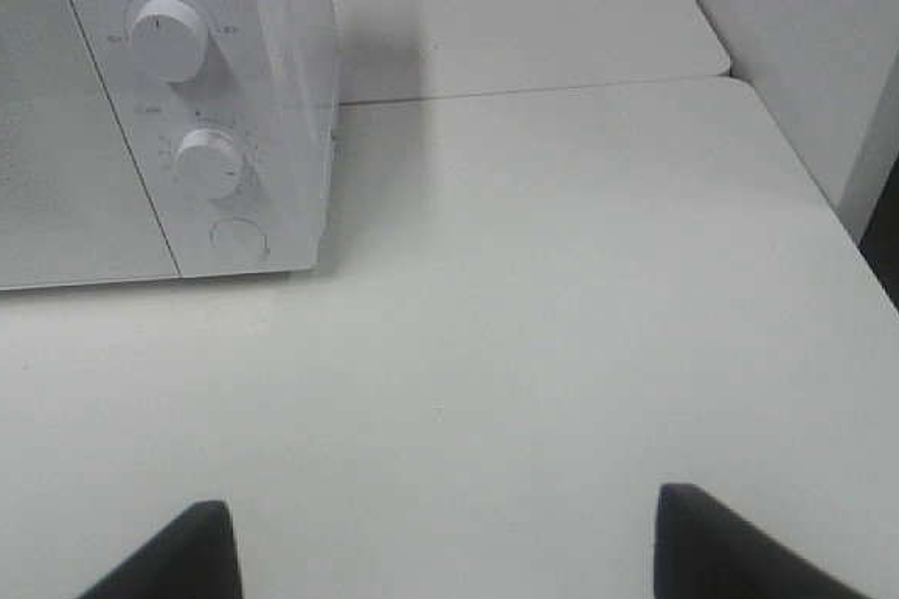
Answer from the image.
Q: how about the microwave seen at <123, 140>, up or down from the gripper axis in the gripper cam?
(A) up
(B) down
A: A
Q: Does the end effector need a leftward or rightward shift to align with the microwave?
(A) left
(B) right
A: A
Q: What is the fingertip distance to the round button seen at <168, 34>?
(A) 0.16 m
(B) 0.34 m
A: B
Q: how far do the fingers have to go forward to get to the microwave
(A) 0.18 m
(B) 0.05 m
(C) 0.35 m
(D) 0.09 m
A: C
